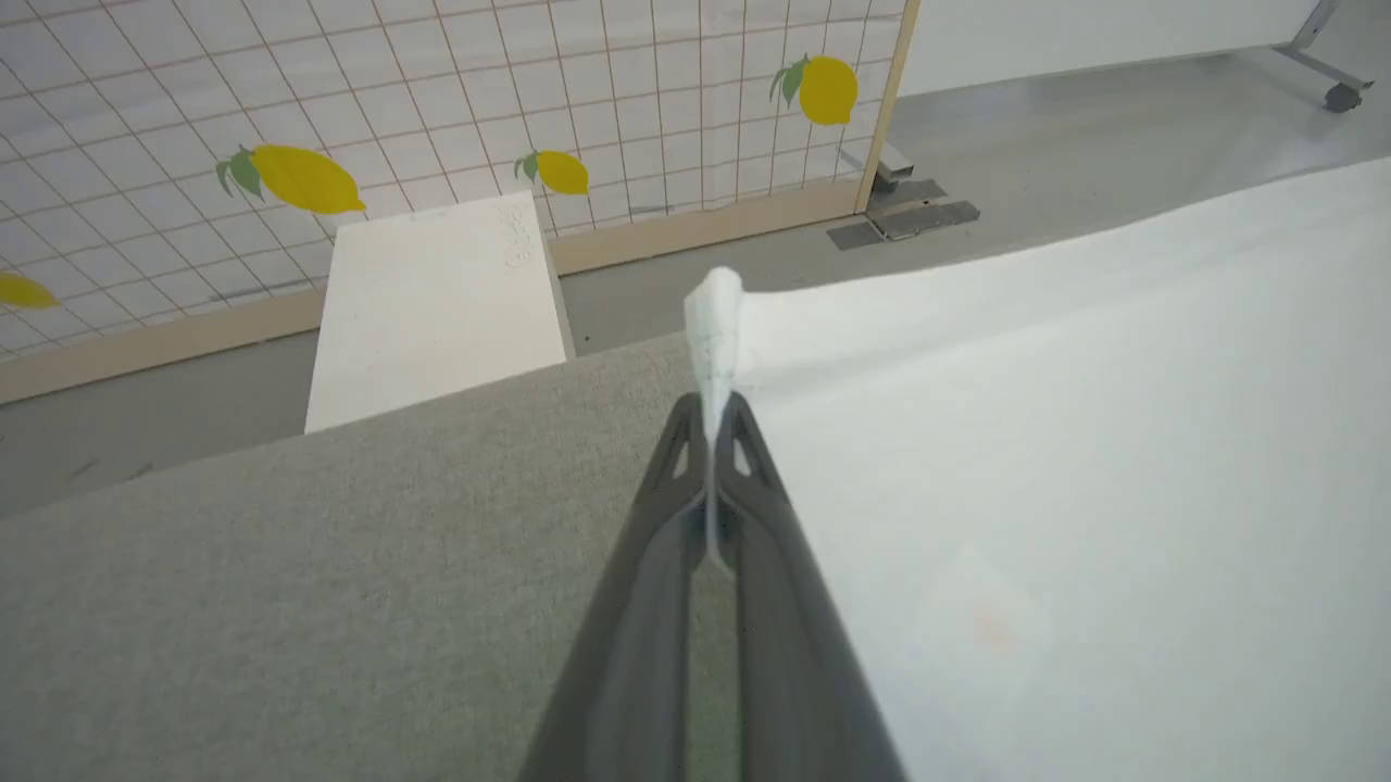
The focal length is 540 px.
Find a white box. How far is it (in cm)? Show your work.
Location: (434, 299)
Opposite edges: (321, 331), (554, 266)
Apparent size = √((554 − 321)² + (331 − 266)²) = 242 px
Real size ≈ 23.1 cm
Distance = focal length × real size / apparent size = 540 × 23.1 / 242 = 51.5 cm
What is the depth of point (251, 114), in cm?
48.3
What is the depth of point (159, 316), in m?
0.605
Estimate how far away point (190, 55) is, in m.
0.433
